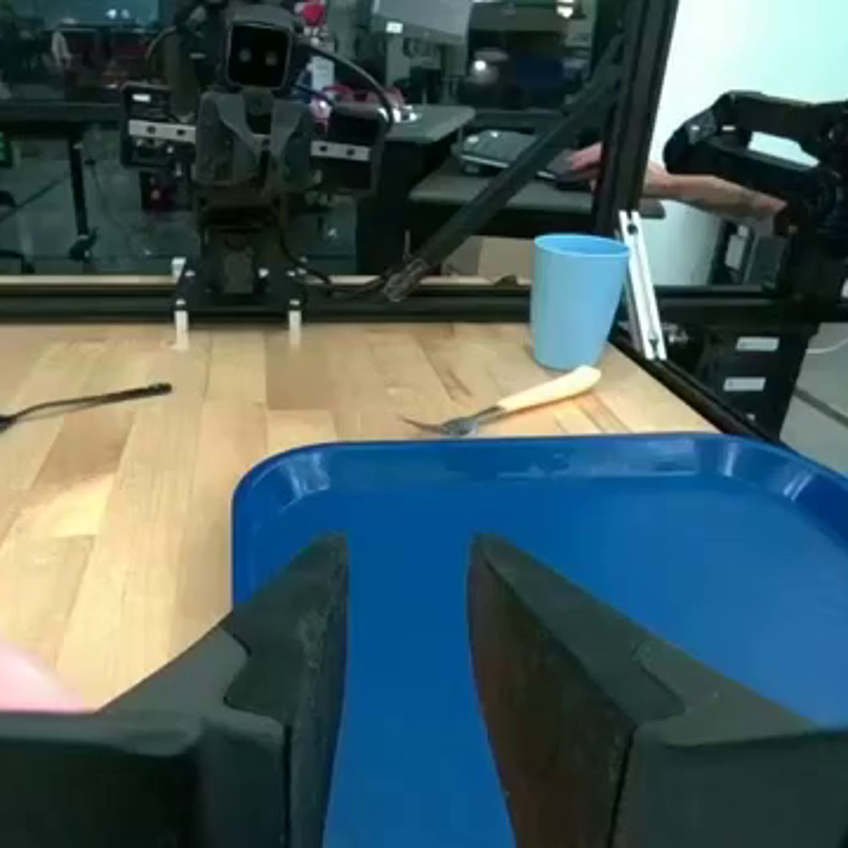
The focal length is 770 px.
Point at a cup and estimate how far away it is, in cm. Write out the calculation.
Position in the image: (580, 260)
Endpoints: (531, 299), (617, 306)
Size in the image = sqrt((617 - 531)^2 + (306 - 299)^2) = 86 px
True size: about 7.3 cm
Distance = focal length * true size / size in the image = 770 * 7.3 / 86 = 65.4 cm
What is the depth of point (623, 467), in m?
0.48
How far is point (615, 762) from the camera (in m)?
0.06
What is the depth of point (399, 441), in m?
0.46
